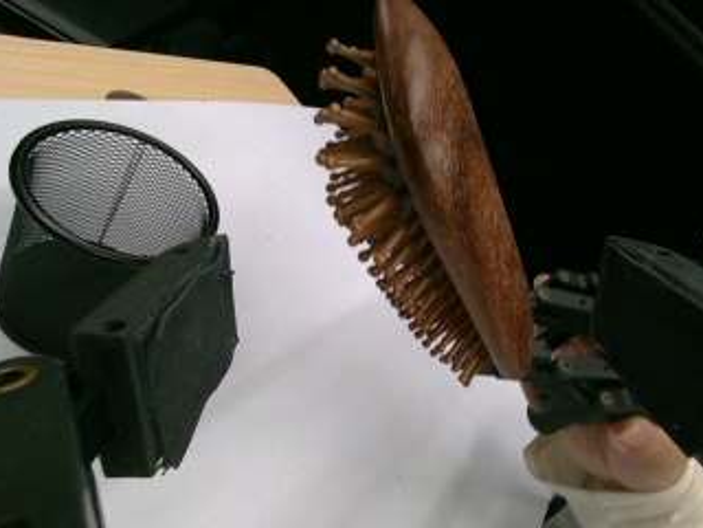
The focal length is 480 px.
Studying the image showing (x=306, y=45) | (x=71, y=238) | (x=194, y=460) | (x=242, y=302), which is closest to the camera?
(x=71, y=238)

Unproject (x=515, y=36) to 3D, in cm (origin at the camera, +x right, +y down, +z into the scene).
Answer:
(38.4, -53.3, 108.9)

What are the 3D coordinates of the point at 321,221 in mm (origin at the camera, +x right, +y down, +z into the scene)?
(-29, -43, 481)

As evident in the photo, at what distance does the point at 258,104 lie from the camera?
0.541m

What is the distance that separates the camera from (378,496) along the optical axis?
1.068ft

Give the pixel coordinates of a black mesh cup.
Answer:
(93, 227)

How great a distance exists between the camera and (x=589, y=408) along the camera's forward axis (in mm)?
206

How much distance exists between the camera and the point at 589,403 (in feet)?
0.674

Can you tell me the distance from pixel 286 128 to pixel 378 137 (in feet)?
1.480

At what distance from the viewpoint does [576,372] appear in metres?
0.205

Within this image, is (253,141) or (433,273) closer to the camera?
(433,273)

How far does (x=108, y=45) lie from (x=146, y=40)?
7.4 centimetres

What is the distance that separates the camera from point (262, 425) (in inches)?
12.20

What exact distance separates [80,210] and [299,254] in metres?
0.185

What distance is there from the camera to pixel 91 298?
0.758ft

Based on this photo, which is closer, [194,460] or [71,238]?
[71,238]

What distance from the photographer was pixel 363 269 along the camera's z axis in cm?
47.1

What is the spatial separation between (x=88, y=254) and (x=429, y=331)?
147 millimetres
